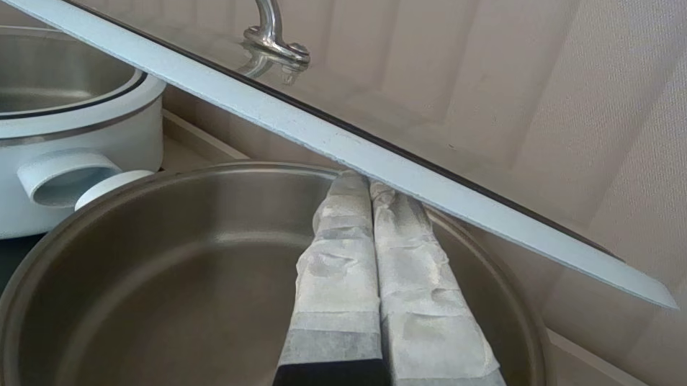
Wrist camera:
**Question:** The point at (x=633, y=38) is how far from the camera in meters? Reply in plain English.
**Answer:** 0.331 metres or so.

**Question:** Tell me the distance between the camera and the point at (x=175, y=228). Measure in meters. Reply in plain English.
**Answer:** 0.393 metres.

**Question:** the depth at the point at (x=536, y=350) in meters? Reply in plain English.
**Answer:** I'd say 0.275 metres.

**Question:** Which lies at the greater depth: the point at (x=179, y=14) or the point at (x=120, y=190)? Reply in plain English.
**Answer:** The point at (x=179, y=14) is further away.

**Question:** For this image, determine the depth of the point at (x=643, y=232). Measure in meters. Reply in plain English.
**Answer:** It's roughly 0.364 metres from the lens.

